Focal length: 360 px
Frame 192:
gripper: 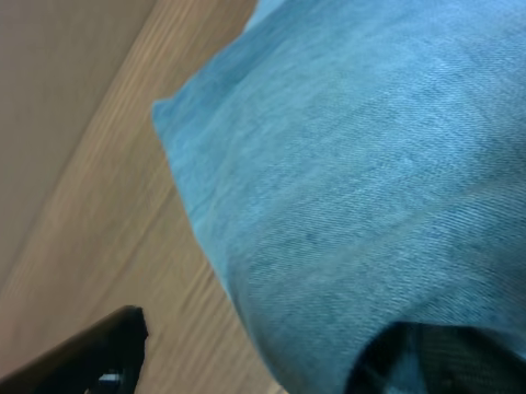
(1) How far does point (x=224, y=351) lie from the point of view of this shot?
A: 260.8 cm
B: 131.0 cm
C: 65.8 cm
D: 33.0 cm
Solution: D
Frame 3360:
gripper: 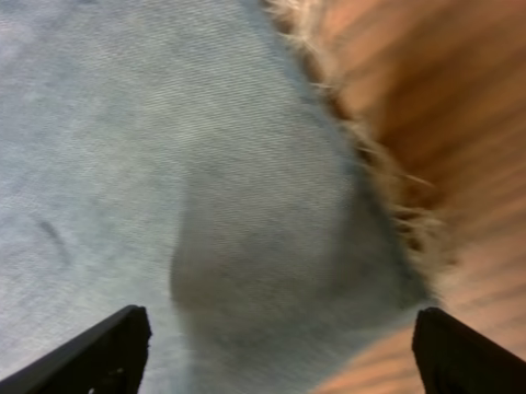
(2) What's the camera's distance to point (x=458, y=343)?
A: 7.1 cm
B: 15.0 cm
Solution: A
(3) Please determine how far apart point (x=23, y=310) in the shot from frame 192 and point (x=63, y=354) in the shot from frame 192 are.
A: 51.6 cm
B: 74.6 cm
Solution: A
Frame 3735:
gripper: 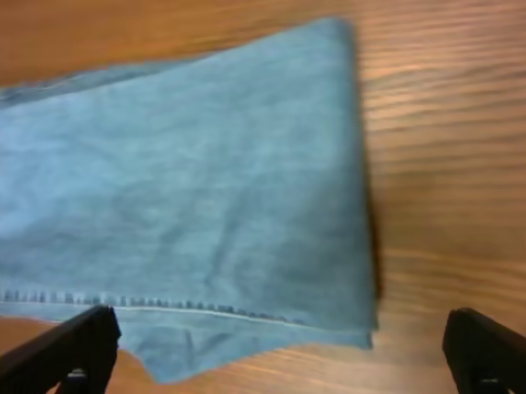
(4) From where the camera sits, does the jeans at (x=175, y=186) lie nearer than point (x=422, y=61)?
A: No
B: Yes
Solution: A
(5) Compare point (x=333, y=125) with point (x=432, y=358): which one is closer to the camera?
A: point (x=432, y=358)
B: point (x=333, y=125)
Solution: B
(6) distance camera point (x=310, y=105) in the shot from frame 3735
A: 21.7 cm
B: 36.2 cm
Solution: A
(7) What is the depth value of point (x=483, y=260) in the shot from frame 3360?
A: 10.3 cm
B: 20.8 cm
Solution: A
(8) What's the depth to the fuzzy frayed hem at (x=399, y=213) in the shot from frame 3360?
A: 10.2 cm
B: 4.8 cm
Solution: A
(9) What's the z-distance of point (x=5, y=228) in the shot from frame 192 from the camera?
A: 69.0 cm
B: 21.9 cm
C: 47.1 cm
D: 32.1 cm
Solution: C
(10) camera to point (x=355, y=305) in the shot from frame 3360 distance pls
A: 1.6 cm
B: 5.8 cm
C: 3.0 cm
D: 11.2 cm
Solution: D
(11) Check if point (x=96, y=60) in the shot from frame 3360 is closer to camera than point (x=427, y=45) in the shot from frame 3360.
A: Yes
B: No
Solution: B
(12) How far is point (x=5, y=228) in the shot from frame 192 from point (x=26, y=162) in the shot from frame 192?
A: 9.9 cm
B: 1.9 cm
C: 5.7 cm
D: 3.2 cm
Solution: A
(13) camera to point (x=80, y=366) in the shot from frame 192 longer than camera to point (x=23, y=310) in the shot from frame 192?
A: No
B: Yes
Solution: A
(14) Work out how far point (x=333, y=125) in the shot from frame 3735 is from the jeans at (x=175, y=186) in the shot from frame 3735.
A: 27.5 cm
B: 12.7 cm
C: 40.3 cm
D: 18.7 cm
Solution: B
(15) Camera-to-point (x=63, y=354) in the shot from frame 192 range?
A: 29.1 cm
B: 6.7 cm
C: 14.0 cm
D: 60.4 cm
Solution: B
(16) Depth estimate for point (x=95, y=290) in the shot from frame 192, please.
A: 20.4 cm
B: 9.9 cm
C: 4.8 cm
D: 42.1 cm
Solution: D
